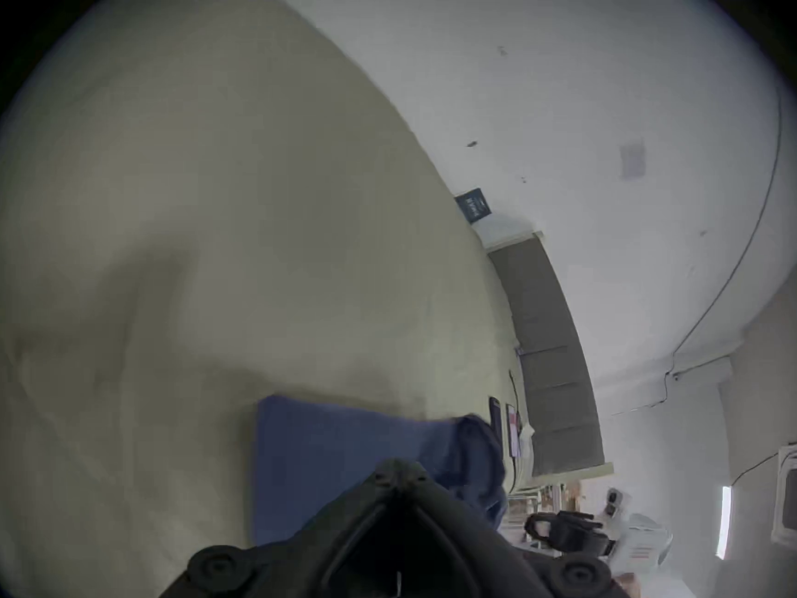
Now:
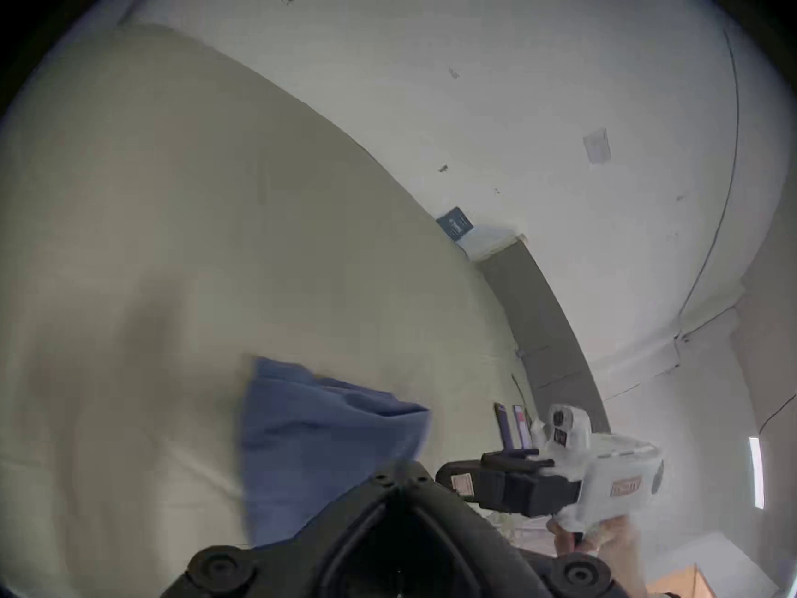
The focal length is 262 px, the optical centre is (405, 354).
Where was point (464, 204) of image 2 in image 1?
[485, 188]
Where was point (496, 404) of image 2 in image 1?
[491, 398]
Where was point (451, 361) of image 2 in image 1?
[452, 332]
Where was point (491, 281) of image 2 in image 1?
[500, 273]
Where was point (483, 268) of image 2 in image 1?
[495, 258]
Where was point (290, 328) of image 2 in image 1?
[240, 198]
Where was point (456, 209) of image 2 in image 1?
[477, 190]
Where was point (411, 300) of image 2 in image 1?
[418, 247]
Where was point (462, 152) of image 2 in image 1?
[496, 131]
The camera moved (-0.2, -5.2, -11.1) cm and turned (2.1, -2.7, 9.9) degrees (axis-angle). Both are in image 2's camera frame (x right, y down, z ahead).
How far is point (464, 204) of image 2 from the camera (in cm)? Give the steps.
Same point in image 1: (485, 188)
Lens distortion: too large to triangulate
Estimated depth ≈ 115.0 cm
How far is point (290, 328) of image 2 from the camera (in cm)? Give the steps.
Same point in image 1: (240, 198)
Lens distortion: too large to triangulate
Estimated depth ≈ 25.2 cm
